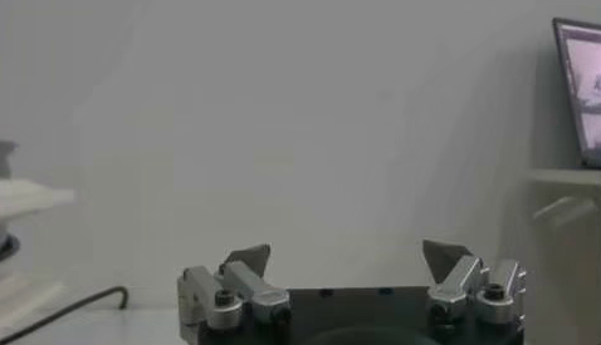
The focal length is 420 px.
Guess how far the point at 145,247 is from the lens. Estimated at 60.7 cm.
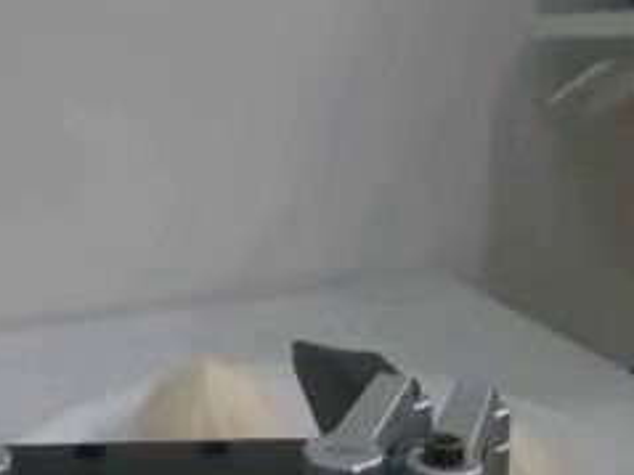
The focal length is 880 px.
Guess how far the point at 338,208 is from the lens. Estimated at 82.9 cm.
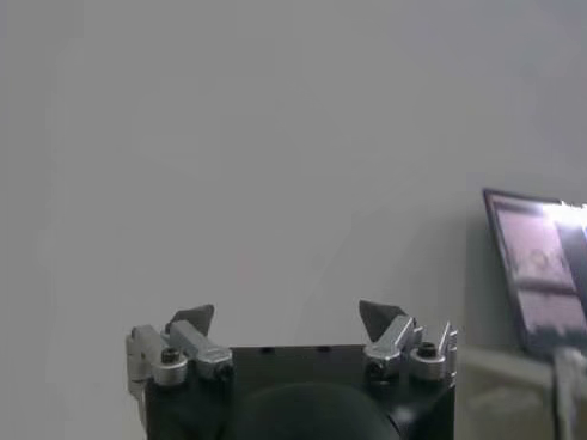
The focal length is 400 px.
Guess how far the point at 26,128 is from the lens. Estimated at 51.6 cm.
